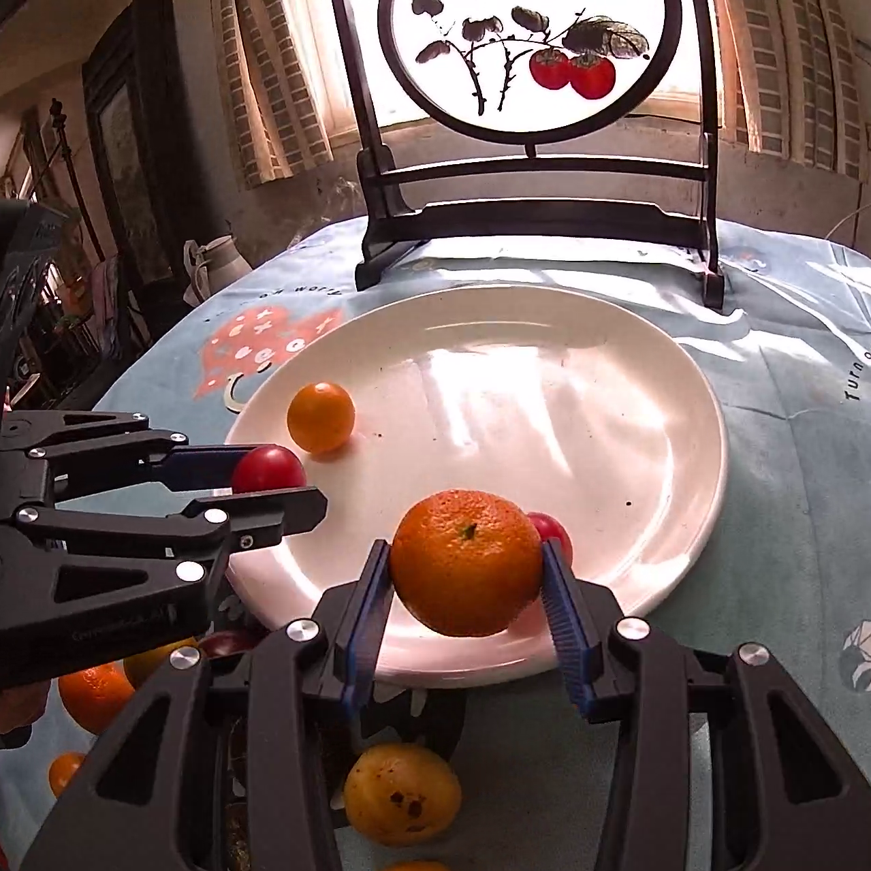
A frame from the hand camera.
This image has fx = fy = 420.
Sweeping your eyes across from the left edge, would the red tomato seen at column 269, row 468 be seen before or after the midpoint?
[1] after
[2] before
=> [2]
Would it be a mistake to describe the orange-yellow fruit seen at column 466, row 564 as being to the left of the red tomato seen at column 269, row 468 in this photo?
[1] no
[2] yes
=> [2]
